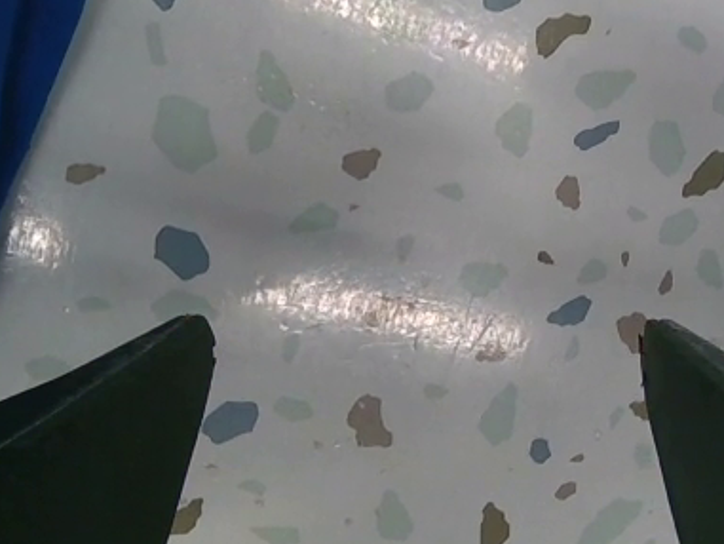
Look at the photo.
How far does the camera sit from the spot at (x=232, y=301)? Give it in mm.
Roughly 210 millimetres.
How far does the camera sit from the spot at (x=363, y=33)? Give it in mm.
Roughly 196 millimetres.
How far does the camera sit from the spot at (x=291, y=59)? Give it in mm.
Roughly 194 millimetres.
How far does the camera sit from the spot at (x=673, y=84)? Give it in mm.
Roughly 221 millimetres.
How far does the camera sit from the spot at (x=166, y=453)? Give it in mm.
Roughly 132 millimetres.
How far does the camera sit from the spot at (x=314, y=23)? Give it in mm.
Roughly 193 millimetres.
